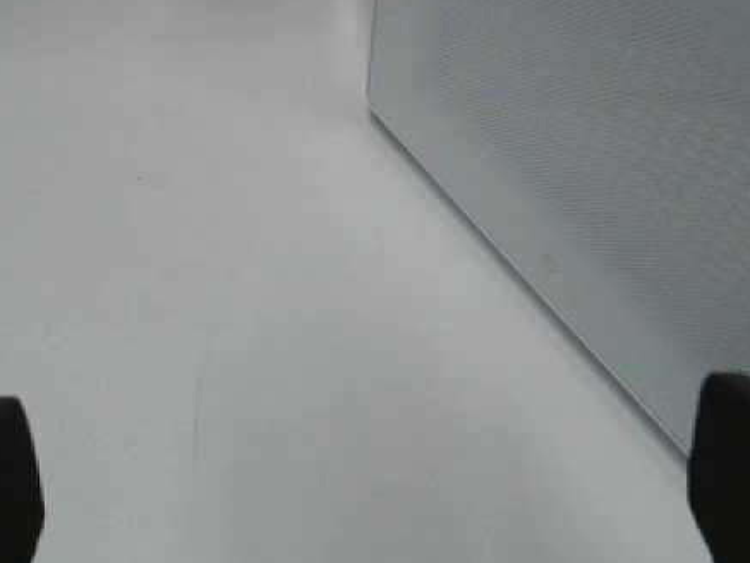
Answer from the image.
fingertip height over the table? 24.3 cm
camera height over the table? 35.6 cm
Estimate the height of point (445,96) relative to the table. 6.9 cm
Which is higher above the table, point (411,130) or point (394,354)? point (411,130)
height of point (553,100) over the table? 11.7 cm
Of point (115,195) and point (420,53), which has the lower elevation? point (115,195)
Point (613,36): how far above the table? 16.2 cm
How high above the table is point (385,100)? 2.8 cm
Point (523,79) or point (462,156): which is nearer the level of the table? point (462,156)
